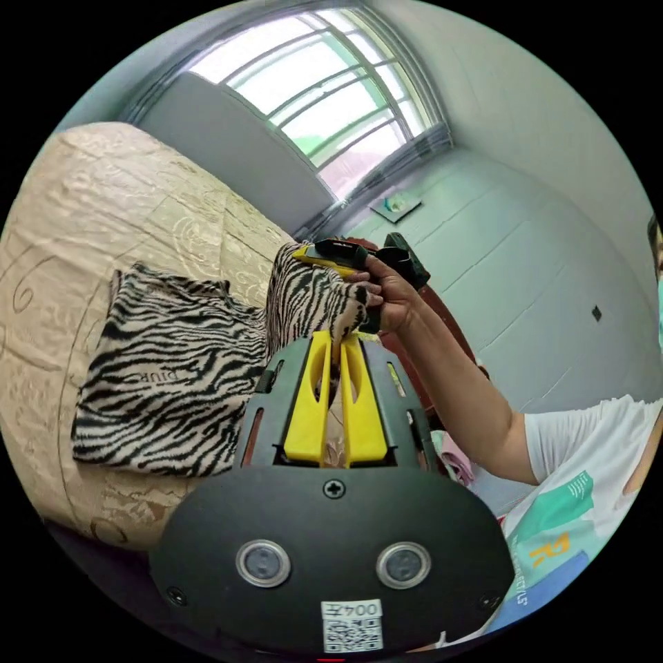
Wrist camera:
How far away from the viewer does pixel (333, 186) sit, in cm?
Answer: 234.1 cm
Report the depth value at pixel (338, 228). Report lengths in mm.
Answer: 2632 mm
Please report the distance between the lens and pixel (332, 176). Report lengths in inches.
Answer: 87.3 in
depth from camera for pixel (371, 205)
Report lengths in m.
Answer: 2.401 m
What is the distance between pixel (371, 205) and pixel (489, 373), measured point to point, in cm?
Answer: 256.3 cm
